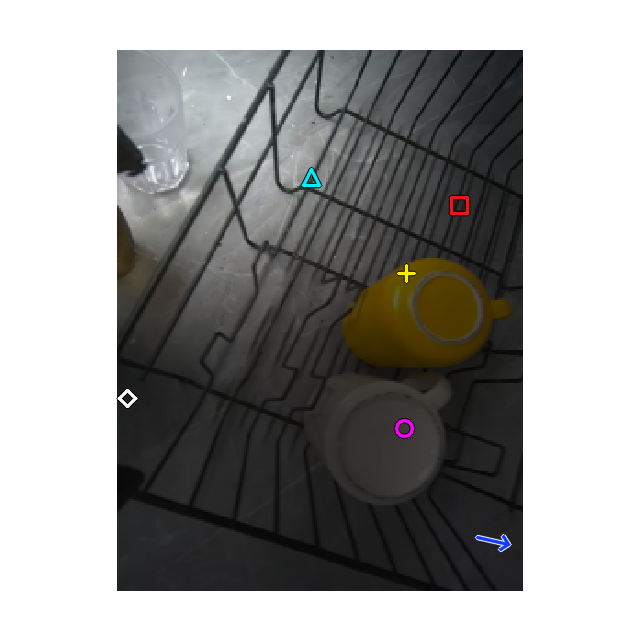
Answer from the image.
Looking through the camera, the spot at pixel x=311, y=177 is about 35cm away.
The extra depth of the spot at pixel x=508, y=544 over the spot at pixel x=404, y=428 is 12cm.
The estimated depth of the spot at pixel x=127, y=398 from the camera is 27cm.
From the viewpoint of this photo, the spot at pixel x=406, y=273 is 22cm away.
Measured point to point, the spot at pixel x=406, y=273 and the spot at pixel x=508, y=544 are 32cm apart.
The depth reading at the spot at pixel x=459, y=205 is 39cm.
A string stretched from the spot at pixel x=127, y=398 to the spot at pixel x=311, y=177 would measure 29cm.
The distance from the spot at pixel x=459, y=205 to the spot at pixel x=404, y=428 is 30cm.
